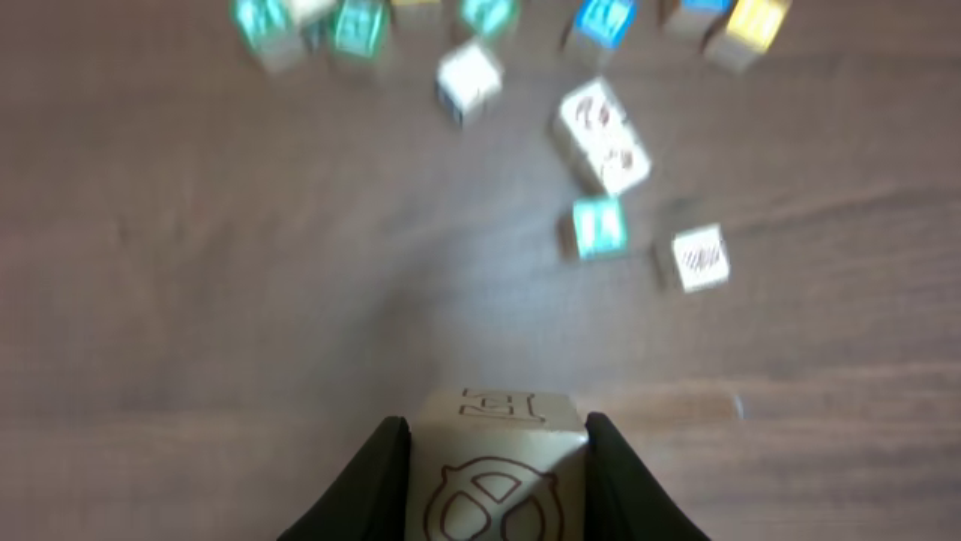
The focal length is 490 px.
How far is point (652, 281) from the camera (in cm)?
31.9
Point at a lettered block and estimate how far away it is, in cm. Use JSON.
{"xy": [595, 134], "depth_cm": 29.1}
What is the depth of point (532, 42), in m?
0.322
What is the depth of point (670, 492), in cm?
31.4
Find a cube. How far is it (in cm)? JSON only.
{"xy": [469, 72], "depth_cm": 28.8}
